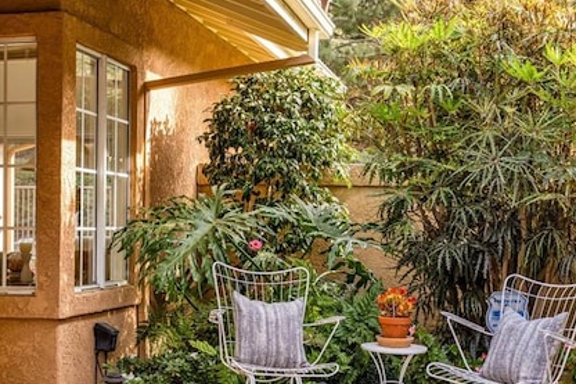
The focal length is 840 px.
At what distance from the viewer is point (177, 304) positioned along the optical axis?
730 cm

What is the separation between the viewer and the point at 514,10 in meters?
6.54

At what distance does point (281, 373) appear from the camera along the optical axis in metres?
5.61

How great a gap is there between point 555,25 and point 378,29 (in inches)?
54.2

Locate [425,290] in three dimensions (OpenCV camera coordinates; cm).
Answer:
(111, 79, 675)

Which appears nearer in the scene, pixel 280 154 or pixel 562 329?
pixel 562 329

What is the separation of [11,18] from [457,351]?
13.8 feet

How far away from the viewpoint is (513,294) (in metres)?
6.08

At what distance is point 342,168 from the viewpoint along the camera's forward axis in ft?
26.4

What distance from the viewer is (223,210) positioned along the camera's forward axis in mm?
7045

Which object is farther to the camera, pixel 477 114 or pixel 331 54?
pixel 331 54

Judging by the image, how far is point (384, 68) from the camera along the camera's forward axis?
6948 mm

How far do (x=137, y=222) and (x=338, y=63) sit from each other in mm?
9408

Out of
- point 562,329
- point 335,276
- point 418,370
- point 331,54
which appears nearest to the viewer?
point 562,329

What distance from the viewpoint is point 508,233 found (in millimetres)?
6251

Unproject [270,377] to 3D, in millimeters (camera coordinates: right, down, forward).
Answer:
(-126, 1345, 6059)

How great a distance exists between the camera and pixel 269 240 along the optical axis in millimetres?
7246

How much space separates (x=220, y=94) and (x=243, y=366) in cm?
540

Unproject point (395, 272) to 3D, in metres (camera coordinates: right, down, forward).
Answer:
(0.96, 0.72, 7.50)

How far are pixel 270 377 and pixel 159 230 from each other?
4.89 ft

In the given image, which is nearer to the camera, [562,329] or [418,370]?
[562,329]

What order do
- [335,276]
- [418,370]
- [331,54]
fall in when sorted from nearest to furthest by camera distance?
[418,370], [335,276], [331,54]

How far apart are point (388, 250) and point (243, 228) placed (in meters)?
1.18
